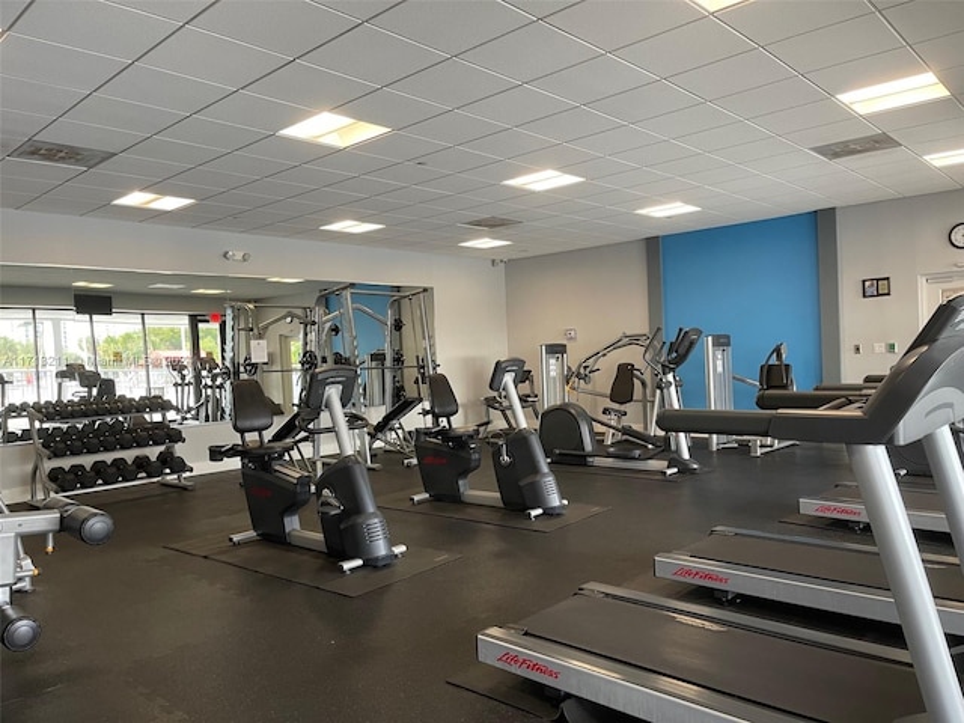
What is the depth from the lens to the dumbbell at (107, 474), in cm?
634.8
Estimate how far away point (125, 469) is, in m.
6.480
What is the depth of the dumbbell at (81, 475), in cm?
625.0
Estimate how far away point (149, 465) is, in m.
6.594
